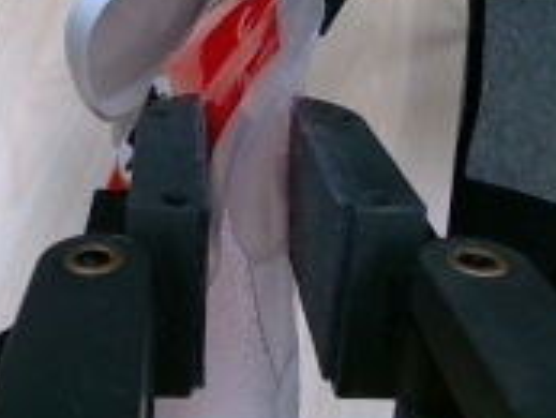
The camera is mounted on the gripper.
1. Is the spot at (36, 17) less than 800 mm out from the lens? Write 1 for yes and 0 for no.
1
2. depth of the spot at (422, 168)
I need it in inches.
~16.7 in.
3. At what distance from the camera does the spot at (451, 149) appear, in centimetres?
~43.2 cm.
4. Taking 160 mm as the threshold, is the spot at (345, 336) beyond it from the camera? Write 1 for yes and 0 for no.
0
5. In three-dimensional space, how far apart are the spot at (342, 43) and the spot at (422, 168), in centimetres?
~9.7 cm.
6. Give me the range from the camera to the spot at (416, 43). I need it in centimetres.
~45.9 cm.
